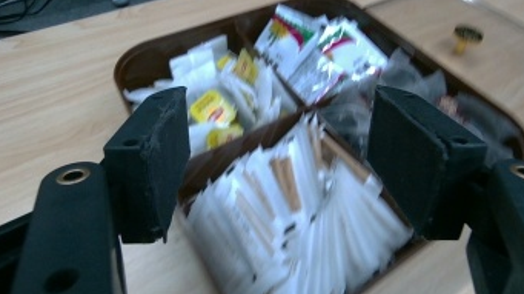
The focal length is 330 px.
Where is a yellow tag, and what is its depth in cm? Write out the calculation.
Position in the image: (211, 110)
Endpoints: (199, 99), (224, 124)
Apparent size = √((224 - 199)² + (124 - 99)²) = 35 px
Physical size ≈ 3.0 cm
Distance = focal length · physical size / apparent size = 330 · 3.0 / 35 = 28.3 cm
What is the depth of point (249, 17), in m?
0.336
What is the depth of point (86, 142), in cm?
30.0
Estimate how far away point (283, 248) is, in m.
0.213
